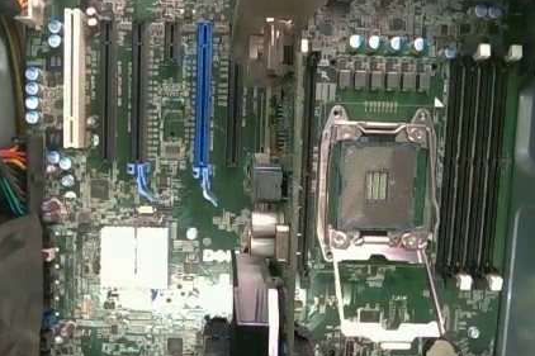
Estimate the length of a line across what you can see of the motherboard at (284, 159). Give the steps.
Real size ≈ 30.4 cm
Endpoints: (45, 157), (509, 162)
Size in the image = √((509 - 45)² + (162 - 157)²) = 464 px
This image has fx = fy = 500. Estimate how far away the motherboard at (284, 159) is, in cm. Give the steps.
Distance from the camera = focal length × real size / size in the image = 500 × 30.4 / 464 = 32.8 cm
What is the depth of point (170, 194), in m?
0.33
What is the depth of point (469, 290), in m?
0.34
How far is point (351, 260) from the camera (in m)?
0.32
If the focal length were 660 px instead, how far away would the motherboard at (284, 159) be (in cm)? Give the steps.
Distance from the camera = focal length × real size / size in the image = 660 × 30.4 / 464 = 43.2 cm
